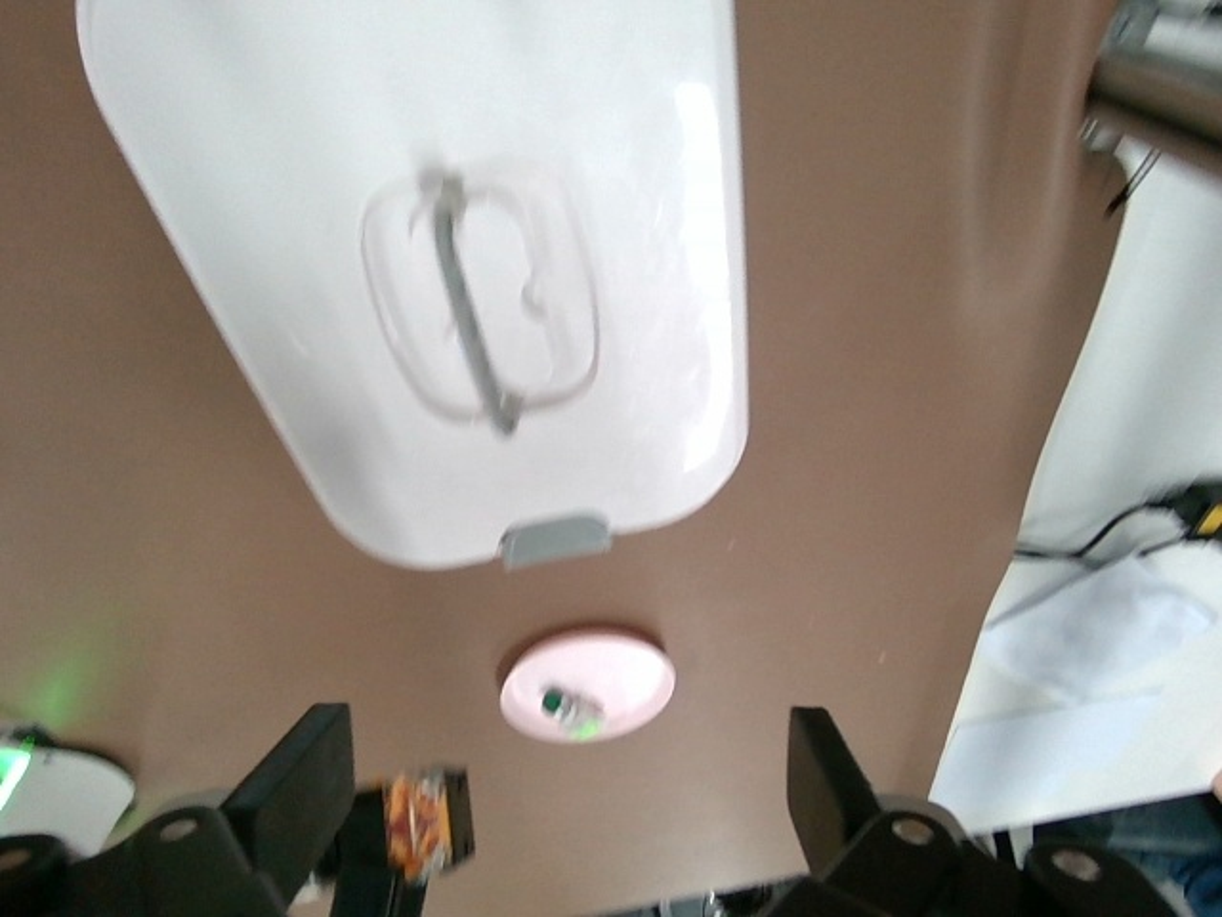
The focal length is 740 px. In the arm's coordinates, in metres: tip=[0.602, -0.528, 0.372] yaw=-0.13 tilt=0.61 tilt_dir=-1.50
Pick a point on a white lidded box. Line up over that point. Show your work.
White lidded box: pixel (631, 232)
Going straight down, the gripper lands at: (520, 294)
Offset right in the picture ≈ 0.051 m
Offset up in the picture ≈ 0.026 m
Picture right, in the arm's axes = (cos(yaw), sin(yaw)) = (cos(-0.13), sin(-0.13)) = (0.992, -0.130)
Picture up, in the arm's axes = (-sin(yaw), cos(yaw)) = (0.130, 0.992)
Move = offset right · picture right + offset up · picture up = 0.051 · (0.992, -0.130) + 0.026 · (0.130, 0.992) = (0.054, 0.019) m
New position = tip + move = (0.602, -0.528) + (0.054, 0.019) = (0.656, -0.509) m
Distance to move = √(0.054² + 0.019²) = 0.057 m
Already lined up (within 0.02 m)? 0.057 ≥ 0.02, so no
